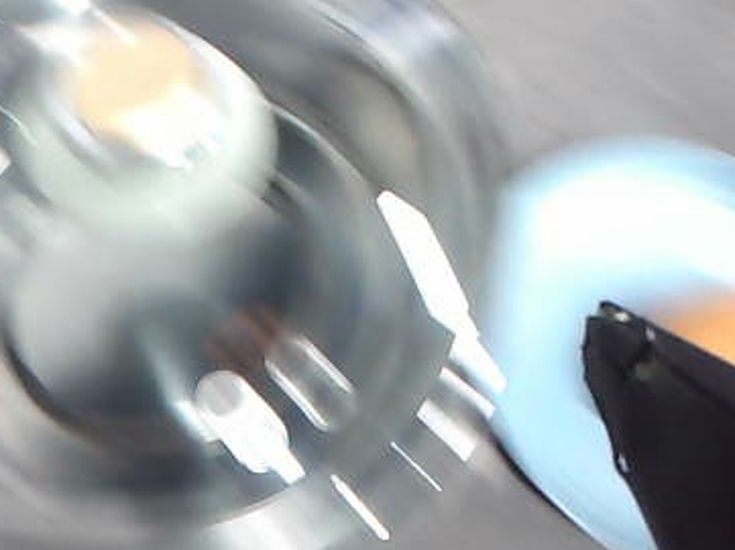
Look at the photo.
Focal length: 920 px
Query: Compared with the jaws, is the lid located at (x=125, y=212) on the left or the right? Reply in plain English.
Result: To line up with the lid located at (x=125, y=212), the gripper must shift left.
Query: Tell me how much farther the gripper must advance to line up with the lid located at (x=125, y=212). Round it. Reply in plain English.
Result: Along where the gripper points, the separation between its tips and the lid located at (x=125, y=212) is 13 cm.
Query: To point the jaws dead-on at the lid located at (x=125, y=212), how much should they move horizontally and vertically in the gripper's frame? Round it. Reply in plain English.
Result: The alignment correction needed for the lid located at (x=125, y=212) in the tool frame is 4 cm to the left and 4 cm down.
